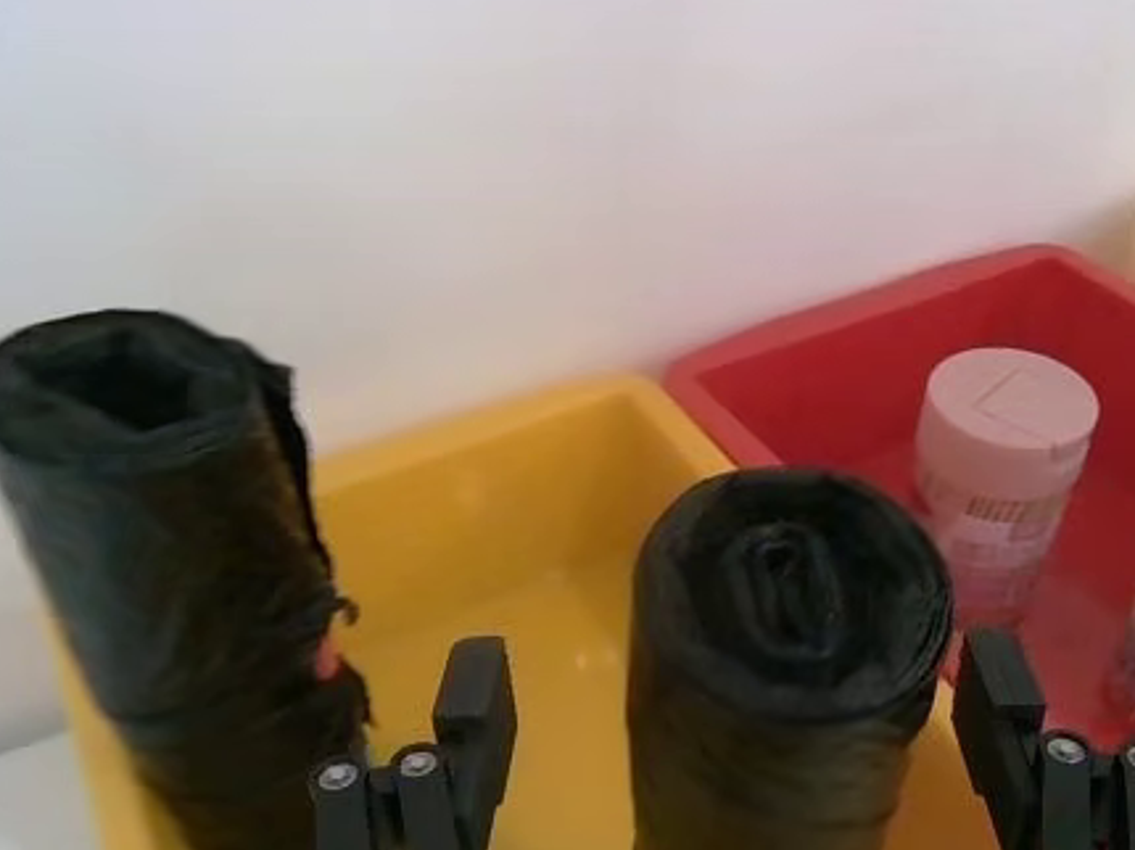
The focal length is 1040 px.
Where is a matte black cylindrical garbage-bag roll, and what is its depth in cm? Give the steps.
Location: (787, 603)
Edges: (628, 679), (931, 697)
Size in the image = √((931 - 628)² + (697 - 679)²) = 304 px
Actual size ≈ 4.0 cm
Distance from the camera = focal length × actual size / size in the image = 1040 × 4.0 / 304 = 13.7 cm
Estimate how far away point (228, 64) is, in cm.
22.1
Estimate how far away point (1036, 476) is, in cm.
30.3
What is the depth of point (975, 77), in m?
0.35
